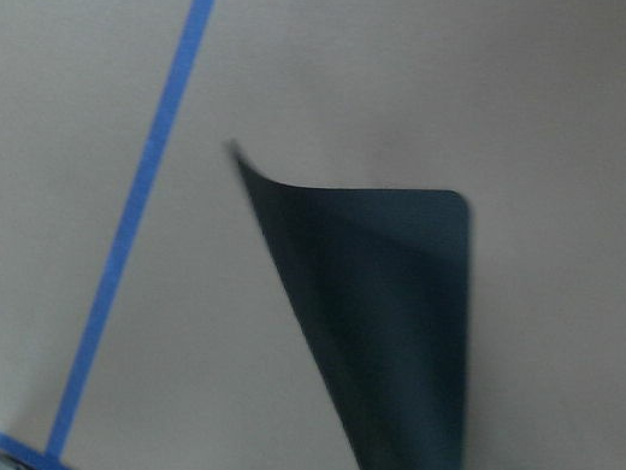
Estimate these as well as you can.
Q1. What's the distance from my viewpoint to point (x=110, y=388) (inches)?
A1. It's roughly 11.8in from the lens.

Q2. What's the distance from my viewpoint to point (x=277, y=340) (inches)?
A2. It's roughly 10.9in from the lens.

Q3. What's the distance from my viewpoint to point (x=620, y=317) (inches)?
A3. It's roughly 9.6in from the lens.

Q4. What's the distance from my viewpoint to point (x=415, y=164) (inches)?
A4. It's roughly 9.8in from the lens.

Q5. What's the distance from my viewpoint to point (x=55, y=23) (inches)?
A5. It's roughly 10.6in from the lens.

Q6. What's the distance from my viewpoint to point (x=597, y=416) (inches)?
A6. It's roughly 9.9in from the lens.

